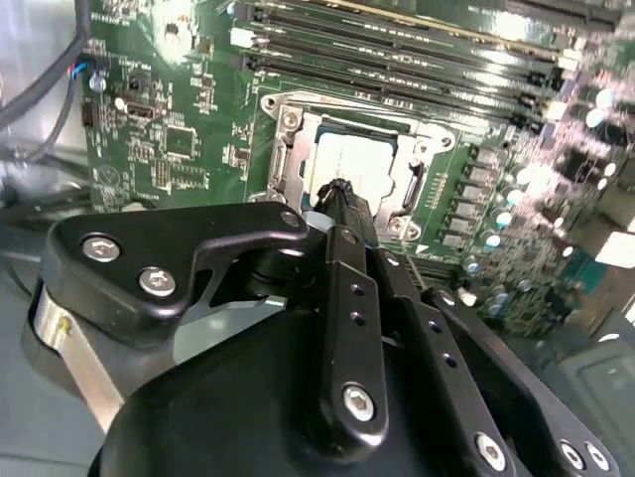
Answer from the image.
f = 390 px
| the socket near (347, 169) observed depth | 21 cm |
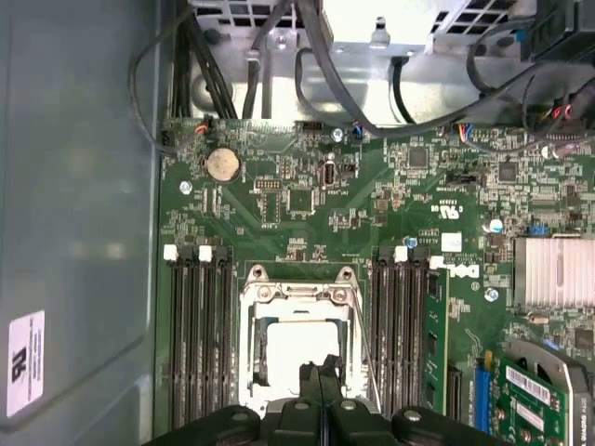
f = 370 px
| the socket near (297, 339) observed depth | 22 cm |
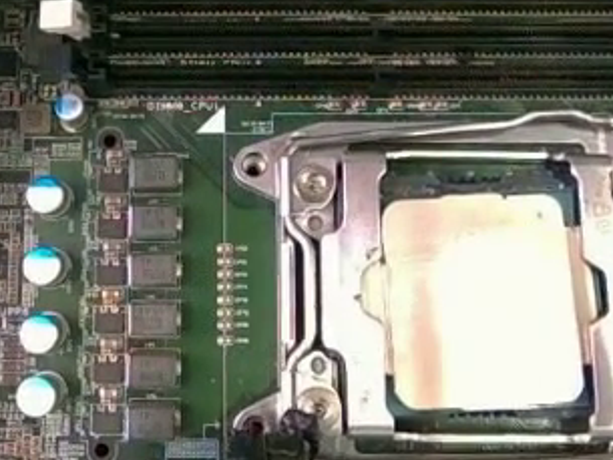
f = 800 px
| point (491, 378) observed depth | 17 cm |
